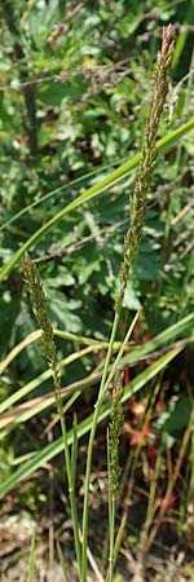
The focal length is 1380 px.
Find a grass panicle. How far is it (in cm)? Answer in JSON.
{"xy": [146, 162], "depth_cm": 71.0}
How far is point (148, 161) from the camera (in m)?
0.710
